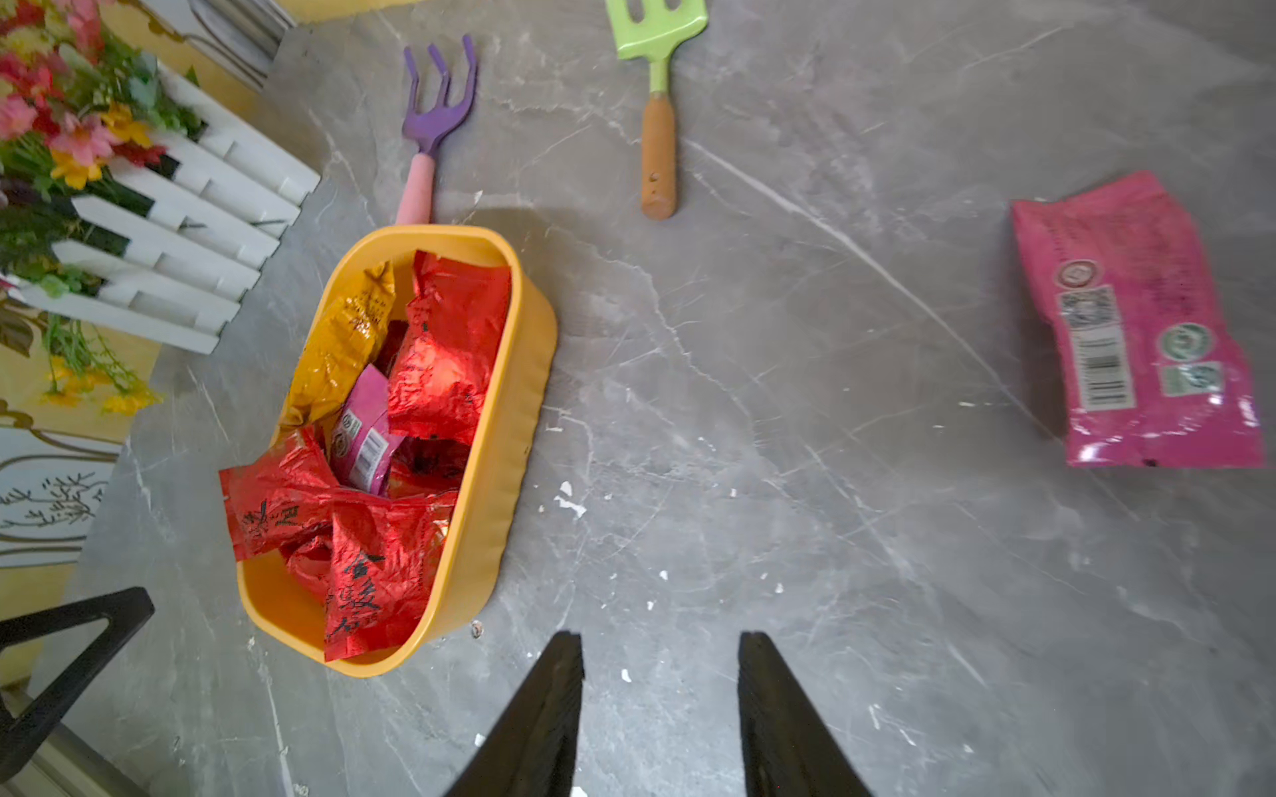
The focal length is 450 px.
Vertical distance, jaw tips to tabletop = 6.5 inches
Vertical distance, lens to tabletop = 10.4 inches
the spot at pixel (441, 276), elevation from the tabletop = 3.4 inches
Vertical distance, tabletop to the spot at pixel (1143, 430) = 1.3 inches
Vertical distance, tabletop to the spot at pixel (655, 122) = 0.8 inches
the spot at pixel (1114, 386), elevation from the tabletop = 1.4 inches
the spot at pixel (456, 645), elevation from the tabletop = 0.0 inches
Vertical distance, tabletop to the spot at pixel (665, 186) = 0.8 inches
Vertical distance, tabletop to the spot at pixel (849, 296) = 0.0 inches
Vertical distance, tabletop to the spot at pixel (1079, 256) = 1.2 inches
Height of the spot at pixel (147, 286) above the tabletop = 2.6 inches
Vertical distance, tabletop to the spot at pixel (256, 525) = 3.4 inches
